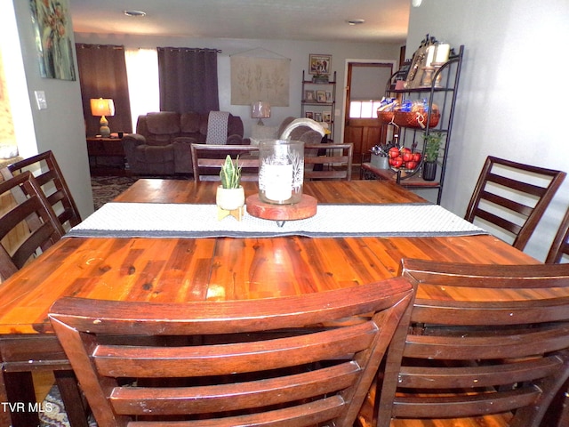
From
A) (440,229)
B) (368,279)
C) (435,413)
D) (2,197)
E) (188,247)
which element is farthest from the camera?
(2,197)

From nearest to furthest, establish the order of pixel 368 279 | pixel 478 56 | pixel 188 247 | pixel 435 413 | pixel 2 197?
pixel 435 413, pixel 368 279, pixel 188 247, pixel 2 197, pixel 478 56

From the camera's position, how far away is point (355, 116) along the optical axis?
277 inches

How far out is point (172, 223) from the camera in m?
1.27

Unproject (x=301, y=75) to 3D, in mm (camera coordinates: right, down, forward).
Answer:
(319, -2548, 6898)

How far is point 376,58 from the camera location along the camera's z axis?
685cm

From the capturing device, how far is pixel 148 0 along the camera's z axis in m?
4.05

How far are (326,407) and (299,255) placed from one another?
0.49 m

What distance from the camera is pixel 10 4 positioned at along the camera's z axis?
2.04 m

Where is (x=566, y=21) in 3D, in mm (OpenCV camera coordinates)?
(1342, -911, 1779)

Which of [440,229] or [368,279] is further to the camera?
[440,229]

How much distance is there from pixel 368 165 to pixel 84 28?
5371 mm

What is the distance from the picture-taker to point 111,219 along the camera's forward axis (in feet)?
4.30

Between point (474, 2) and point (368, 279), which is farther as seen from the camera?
point (474, 2)

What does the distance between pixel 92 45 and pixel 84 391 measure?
7089mm

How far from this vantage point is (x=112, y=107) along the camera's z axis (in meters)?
6.07

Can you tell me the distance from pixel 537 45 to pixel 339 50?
5.30 m

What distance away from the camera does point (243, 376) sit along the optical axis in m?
0.98

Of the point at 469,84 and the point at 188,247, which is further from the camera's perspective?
the point at 469,84

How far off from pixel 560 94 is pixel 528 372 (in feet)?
5.46

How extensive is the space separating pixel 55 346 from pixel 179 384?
344 millimetres

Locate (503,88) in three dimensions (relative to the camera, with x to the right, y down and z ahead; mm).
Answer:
(1294, -738, 2211)

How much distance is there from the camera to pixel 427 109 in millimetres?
2693
